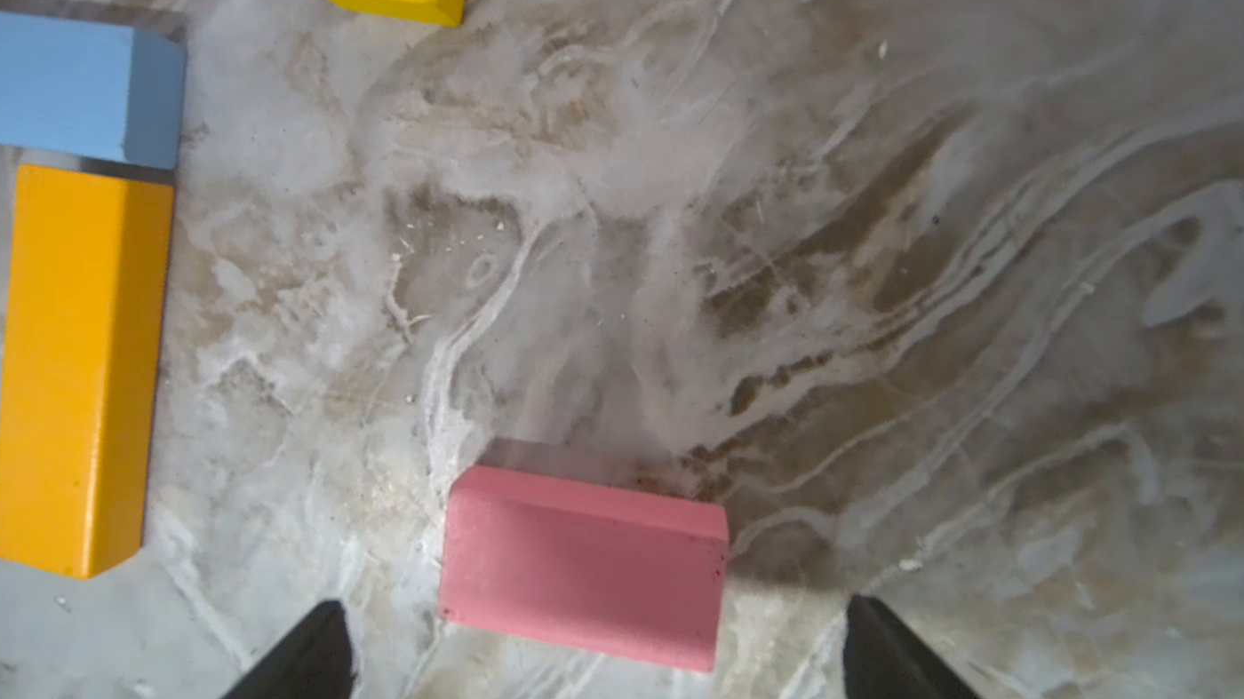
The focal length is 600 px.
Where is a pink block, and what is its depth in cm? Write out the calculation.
Pixel: (584, 572)
Endpoints: (444, 541), (722, 591)
Span in the image = √((722 − 444)² + (591 − 541)²) = 282 px
Actual span ≈ 5.8 cm
Depth = focal length × actual span / span in the image = 600 × 5.8 / 282 = 12.3 cm
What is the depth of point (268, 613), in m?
0.153
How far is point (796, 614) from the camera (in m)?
0.134
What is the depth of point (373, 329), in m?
0.145
